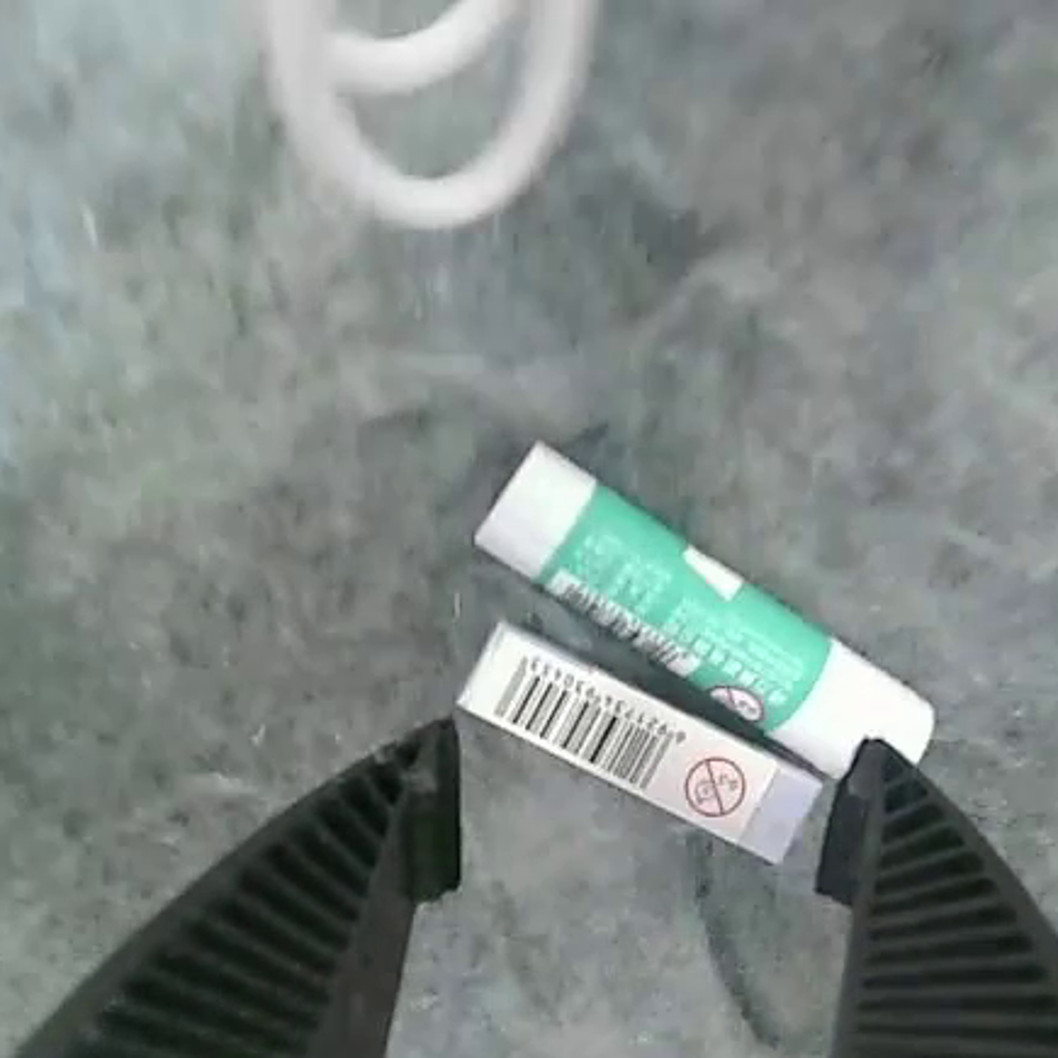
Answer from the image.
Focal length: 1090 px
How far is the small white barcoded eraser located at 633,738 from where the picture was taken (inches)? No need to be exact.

Looks like 7 in.

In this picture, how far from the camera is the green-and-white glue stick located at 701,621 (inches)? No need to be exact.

Looks like 7 in.

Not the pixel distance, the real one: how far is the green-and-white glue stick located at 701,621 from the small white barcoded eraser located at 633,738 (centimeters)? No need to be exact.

Close to 2 cm.

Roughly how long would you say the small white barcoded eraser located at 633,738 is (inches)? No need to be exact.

About 2 in, I think.

